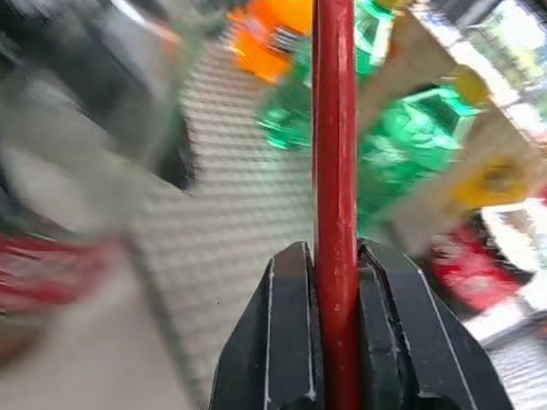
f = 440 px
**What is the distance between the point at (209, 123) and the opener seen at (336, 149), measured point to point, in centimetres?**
roughly 28.4 cm

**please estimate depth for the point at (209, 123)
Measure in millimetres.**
roughly 349 mm

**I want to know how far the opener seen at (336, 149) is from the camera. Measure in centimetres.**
roughly 7.6 cm

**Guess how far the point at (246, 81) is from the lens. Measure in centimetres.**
roughly 41.8 cm

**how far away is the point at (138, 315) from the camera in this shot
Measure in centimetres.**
roughly 22.5 cm

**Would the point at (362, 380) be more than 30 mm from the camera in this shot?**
yes

